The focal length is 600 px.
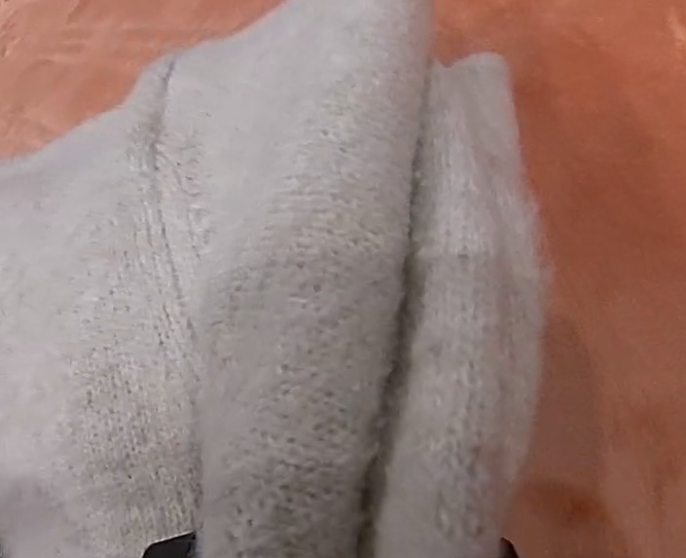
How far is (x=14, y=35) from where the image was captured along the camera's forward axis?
24.48 inches

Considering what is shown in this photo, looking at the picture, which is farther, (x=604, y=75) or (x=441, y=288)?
(x=604, y=75)

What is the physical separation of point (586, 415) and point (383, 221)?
0.080 meters

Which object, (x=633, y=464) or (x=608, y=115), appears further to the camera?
(x=608, y=115)

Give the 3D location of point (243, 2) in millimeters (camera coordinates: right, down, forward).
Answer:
(-59, -171, 335)

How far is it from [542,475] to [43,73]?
53.7 centimetres

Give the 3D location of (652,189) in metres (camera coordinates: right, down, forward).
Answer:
(0.090, -0.028, 0.157)

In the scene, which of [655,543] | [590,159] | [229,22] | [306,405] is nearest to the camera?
[306,405]

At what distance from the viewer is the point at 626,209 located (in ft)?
0.525

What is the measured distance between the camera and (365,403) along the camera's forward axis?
0.093m

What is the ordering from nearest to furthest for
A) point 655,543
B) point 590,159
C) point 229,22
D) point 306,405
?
point 306,405
point 655,543
point 590,159
point 229,22

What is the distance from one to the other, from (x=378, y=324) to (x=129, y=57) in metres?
0.374

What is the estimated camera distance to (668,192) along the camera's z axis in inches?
6.08

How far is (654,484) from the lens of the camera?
126mm

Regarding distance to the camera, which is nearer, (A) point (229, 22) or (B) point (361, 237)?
(B) point (361, 237)

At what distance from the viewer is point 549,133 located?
18.2cm

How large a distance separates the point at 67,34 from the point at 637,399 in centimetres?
56.2

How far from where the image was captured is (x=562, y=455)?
0.465 feet

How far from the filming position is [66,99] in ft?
1.397

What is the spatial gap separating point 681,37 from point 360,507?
0.615 feet

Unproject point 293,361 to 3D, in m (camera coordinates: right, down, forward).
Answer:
(-0.008, 0.013, 0.095)

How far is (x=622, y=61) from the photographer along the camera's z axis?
0.180m
